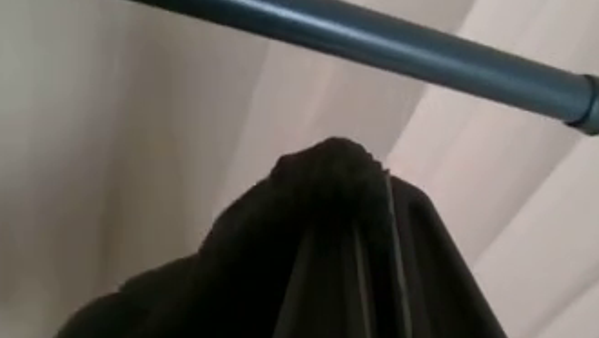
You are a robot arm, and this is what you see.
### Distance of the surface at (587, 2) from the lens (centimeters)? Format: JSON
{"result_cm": 48}

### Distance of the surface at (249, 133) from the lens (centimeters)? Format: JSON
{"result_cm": 58}

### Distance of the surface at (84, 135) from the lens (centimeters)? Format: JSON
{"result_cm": 59}

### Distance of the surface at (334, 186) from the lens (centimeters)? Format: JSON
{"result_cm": 11}

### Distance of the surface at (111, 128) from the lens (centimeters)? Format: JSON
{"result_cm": 59}

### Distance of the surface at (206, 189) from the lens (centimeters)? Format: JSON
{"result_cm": 64}

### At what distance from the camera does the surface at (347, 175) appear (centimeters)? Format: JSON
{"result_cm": 11}

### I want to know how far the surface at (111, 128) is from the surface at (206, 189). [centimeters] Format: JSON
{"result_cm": 12}

